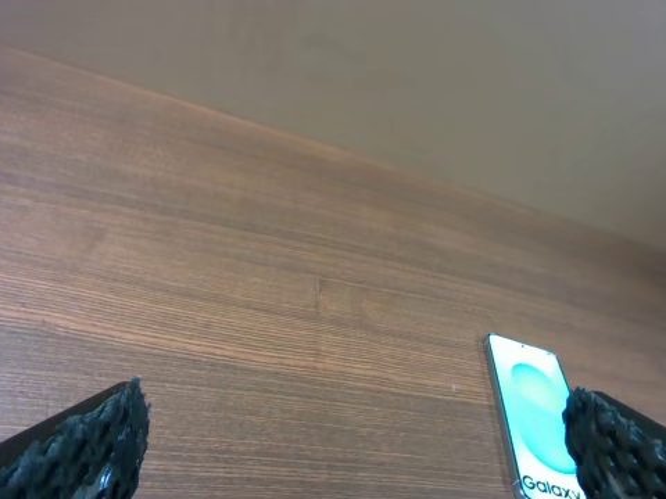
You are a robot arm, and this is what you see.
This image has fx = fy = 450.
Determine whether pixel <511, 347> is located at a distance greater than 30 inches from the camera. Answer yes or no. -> No.
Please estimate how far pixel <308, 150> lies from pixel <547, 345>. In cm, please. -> About 36 centimeters.
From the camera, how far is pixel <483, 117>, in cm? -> About 60 centimeters.
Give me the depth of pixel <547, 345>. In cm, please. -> About 41 centimeters.
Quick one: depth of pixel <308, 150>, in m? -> About 0.58 meters.
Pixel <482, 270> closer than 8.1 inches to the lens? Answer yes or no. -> No.
